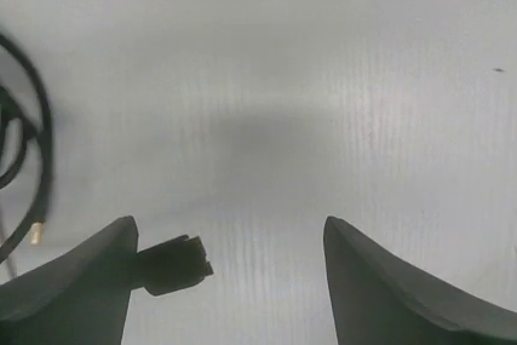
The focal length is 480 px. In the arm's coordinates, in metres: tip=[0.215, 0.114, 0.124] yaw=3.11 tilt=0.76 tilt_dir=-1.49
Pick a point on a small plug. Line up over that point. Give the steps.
Small plug: at (174, 264)
Going straight down, the gripper lands at: (259, 175)
Gap right in the picture ≈ -0.019 m
Gap up in the picture ≈ -0.012 m
Picture right, in the arm's axes = (cos(yaw), sin(yaw)) = (cos(3.11), sin(3.11)) = (-1.000, 0.032)
Picture up, in the arm's axes = (-sin(yaw), cos(yaw)) = (-0.032, -1.000)
Move = gap right × picture right + gap up × picture up = -0.019 × (-1.000, 0.032) + (-0.012) × (-0.032, -1.000) = (0.019, 0.011) m
Target = tip + move = (0.215, 0.114) + (0.019, 0.011) = (0.234, 0.125) m
Length of the move = √(0.019² + 0.011²) = 0.022 m
Lined up before moving (within 0.02 m)? 0.022 ≥ 0.02, so no
